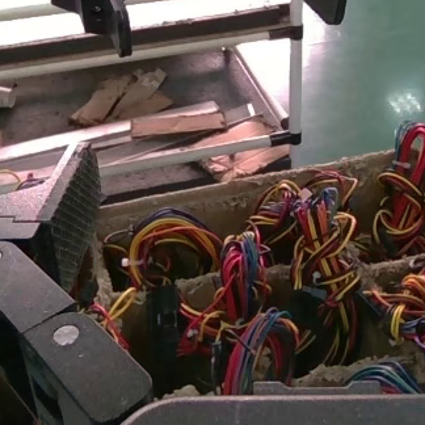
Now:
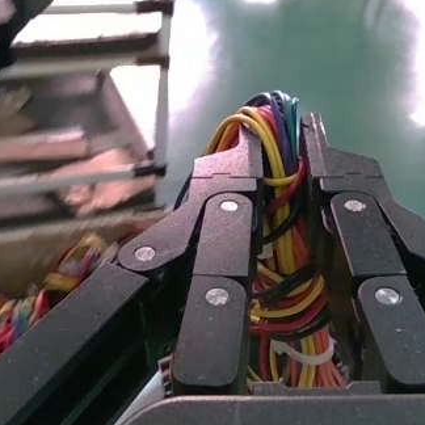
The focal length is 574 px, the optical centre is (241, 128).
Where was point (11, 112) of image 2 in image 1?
[150, 91]
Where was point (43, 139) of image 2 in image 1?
[183, 114]
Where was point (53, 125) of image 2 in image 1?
[188, 101]
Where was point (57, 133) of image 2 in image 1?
[193, 108]
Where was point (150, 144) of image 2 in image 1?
[282, 115]
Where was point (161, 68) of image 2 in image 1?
[292, 39]
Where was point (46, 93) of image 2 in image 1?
[179, 72]
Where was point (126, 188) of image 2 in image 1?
[263, 156]
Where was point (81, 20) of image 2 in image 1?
[215, 0]
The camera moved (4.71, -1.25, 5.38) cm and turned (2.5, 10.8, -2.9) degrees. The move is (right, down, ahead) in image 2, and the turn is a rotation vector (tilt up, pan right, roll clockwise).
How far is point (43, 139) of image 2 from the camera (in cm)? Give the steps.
Match in image 1: (183, 114)
Lens distortion: small
Without the rotation = (183, 114) rotated by (-2.5, -10.8, 2.9) degrees = (70, 133)
Parallax in x = 70 − 43 = 27 px
Pixels from centre = 70 − 241 = -171 px
Depth = (focal length × move right − pixels from centre × move ahead) / parallax = (574 × 4.71 − (-171) × 5.38) / 27 = (2703.54 − (-919.98)) / 27 = 3623.52 / 27 = 134.2 cm
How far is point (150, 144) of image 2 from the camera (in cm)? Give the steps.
Match in image 1: (282, 115)
Lens distortion: small
Without the rotation = (282, 115) rotated by (-2.5, -10.8, 2.9) degrees = (173, 139)
Parallax in x = 173 − 150 = 23 px
Pixels from centre = 173 − 241 = -68 px
Depth = (focal length × move right − pixels from centre × move ahead) / parallax = (574 × 4.71 − (-68) × 5.38) / 23 = (2703.54 − (-365.84)) / 23 = 3069.38 / 23 = 133.5 cm
